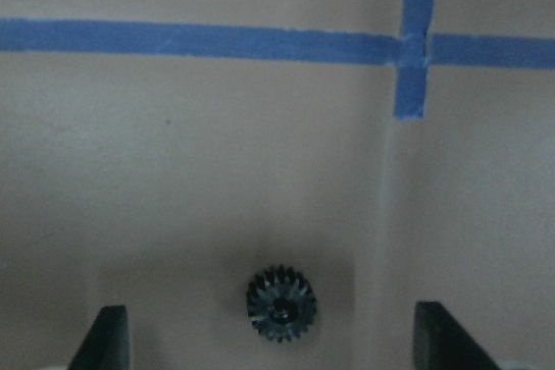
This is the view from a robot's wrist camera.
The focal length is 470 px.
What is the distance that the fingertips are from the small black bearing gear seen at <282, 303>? 8 millimeters
